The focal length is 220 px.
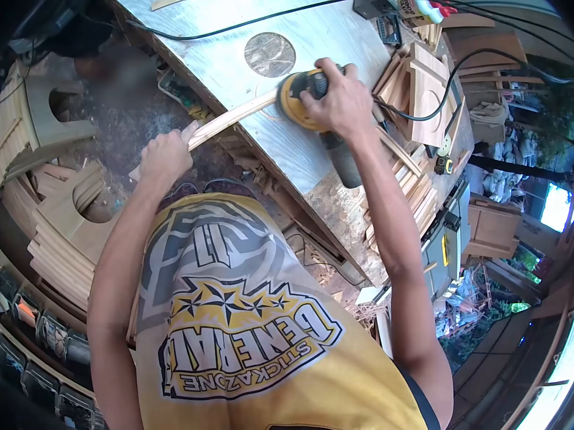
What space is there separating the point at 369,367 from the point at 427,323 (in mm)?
111

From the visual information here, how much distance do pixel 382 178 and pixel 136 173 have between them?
40.3 cm

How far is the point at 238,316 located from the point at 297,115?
35.0 cm

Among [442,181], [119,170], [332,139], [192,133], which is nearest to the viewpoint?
[192,133]

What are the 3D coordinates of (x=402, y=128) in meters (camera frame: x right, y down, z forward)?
(0.301, -0.231, 0.494)

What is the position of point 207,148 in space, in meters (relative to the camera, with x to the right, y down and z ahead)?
(-0.441, -0.368, 1.131)

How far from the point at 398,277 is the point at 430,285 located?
1029mm

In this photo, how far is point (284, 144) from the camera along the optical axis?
458mm

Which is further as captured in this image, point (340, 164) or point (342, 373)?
point (340, 164)

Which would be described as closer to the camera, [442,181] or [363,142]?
[363,142]

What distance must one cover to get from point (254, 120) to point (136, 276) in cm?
34.9

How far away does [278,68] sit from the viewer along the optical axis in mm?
391

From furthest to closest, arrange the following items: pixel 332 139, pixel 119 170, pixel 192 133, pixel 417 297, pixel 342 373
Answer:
pixel 119 170 > pixel 332 139 > pixel 192 133 > pixel 417 297 > pixel 342 373

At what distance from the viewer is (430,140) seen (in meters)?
0.451

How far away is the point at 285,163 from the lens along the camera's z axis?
0.473 meters

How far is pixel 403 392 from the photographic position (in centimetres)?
14.6

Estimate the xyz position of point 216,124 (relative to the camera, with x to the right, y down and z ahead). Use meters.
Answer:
(-0.129, -0.167, 0.368)

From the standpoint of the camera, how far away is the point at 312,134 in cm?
47.2

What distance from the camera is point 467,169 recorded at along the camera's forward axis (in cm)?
294.6

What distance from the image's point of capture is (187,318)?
196 millimetres

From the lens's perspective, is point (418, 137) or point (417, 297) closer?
point (417, 297)

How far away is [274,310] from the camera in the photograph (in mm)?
260

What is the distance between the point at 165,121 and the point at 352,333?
1.224 meters
